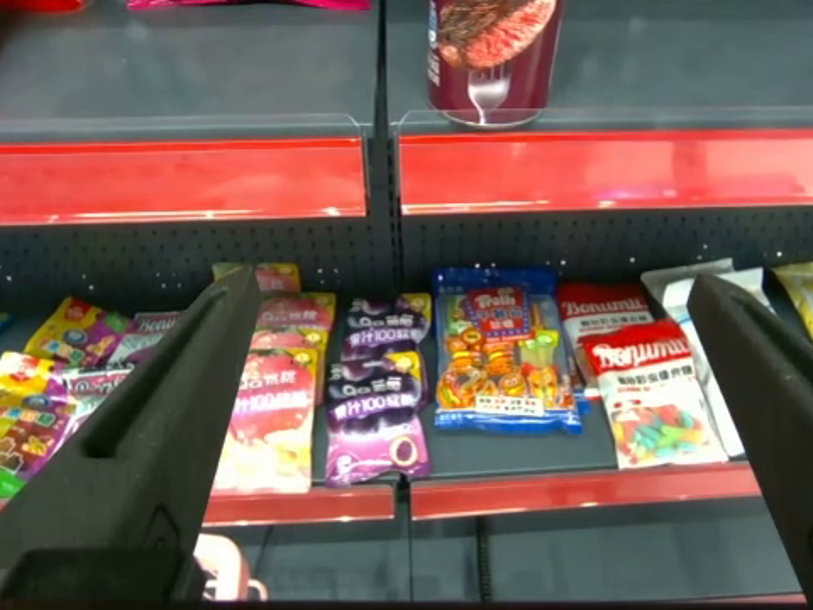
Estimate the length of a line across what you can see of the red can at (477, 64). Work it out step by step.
Physical span ≈ 6.0 cm
Edge pixels: (429, 64), (553, 64)
Span in the image = 553 - 429 = 124 px
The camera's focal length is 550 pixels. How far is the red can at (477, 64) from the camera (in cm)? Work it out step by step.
Distance = focal length × physical span / span in the image = 550 × 6.0 / 124 = 26.6 cm
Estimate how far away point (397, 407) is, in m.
0.616
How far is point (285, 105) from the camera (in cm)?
28.4
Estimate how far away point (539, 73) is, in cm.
25.3
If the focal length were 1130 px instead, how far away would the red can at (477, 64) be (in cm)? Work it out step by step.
Distance = focal length × physical span / span in the image = 1130 × 6.0 / 124 = 54.7 cm
